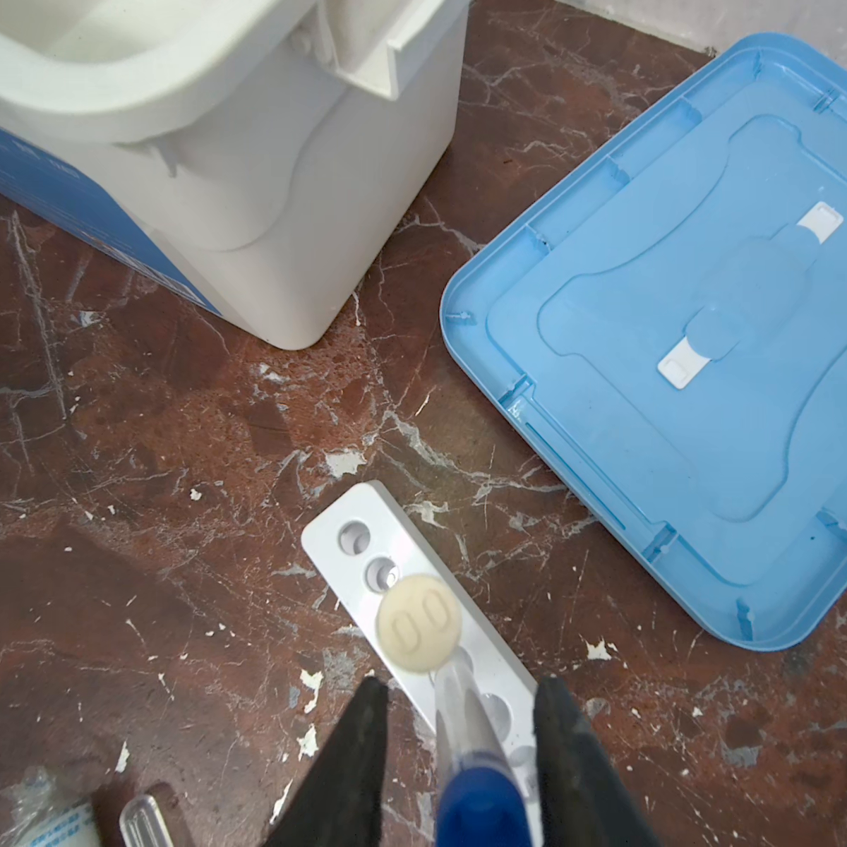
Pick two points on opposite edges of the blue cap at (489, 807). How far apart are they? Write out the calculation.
True size ≈ 1.4 cm
Edges: (438, 807), (524, 807)
Apparent size = 524 - 438 = 86 px
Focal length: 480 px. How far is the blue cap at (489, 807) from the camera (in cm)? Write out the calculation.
Depth = focal length × true size / apparent size = 480 × 1.4 / 86 = 7.8 cm
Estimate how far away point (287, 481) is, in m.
0.254
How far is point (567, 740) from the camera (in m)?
0.075
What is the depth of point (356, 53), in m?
0.143
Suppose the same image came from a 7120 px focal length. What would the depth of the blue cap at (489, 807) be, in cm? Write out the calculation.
Depth = focal length × true size / apparent size = 7120 × 1.4 / 86 = 115.9 cm
